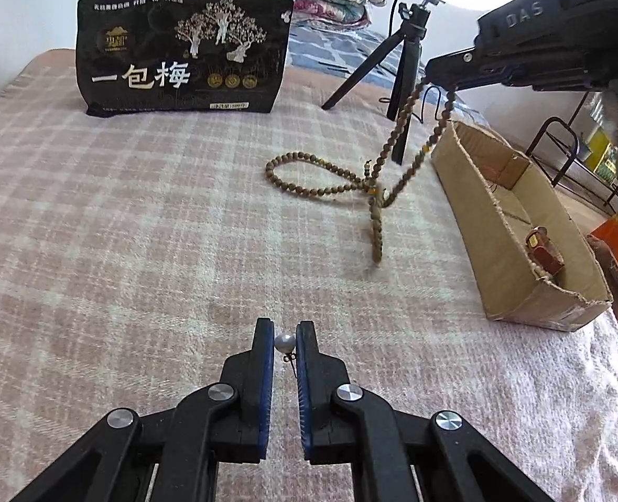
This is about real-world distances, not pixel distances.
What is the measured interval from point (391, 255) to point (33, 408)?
280 mm

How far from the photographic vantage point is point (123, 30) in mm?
235

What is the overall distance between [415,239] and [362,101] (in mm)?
304

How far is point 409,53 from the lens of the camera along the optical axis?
32.9 centimetres

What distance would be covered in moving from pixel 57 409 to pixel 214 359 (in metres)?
0.10

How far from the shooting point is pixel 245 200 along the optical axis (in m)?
0.26

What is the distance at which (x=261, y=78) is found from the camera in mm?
330

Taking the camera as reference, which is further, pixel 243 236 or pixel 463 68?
pixel 243 236

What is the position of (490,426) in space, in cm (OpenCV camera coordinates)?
(13.6, 12.7, 18.3)

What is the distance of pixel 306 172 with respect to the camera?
12.04 inches

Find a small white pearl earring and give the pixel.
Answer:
[284, 342]

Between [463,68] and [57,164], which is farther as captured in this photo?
[57,164]

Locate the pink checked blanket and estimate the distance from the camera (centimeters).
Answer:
[72,242], 18.5 centimeters

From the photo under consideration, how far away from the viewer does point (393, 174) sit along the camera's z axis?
351mm

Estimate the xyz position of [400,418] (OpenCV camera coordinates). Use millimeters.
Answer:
(23, 41, 70)

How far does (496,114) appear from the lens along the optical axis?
173.2cm

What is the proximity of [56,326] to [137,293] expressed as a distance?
0.192 ft

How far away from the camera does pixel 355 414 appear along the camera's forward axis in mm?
69

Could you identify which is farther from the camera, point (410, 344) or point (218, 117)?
point (218, 117)
